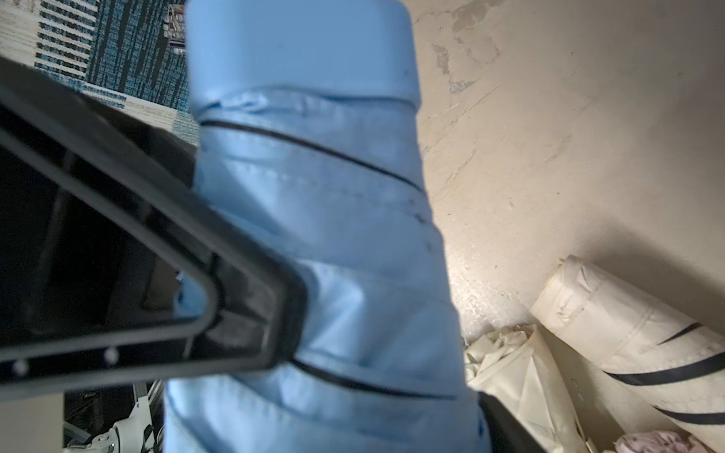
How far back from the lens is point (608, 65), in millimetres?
Roughly 266 mm.

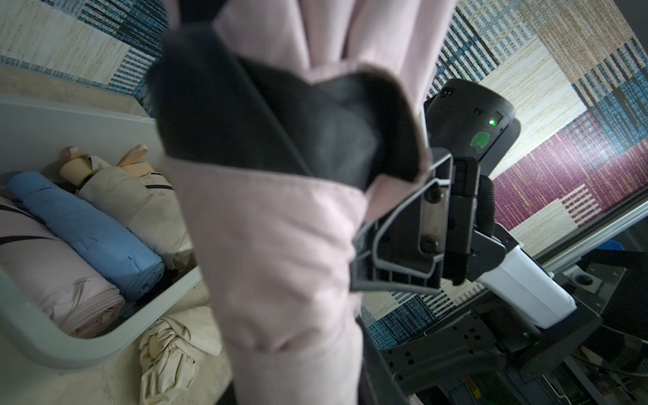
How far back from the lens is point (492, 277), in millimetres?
Roughly 253 mm.

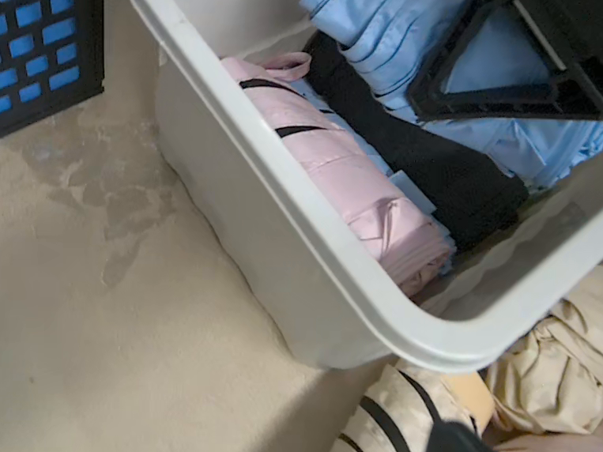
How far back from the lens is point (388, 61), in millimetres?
Roughly 266 mm.

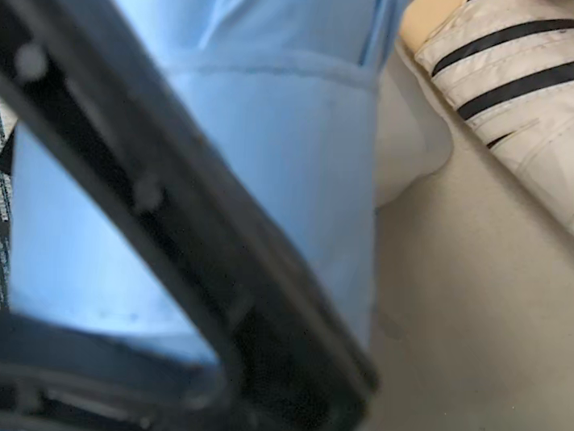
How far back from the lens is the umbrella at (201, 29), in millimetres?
Roughly 59 mm.

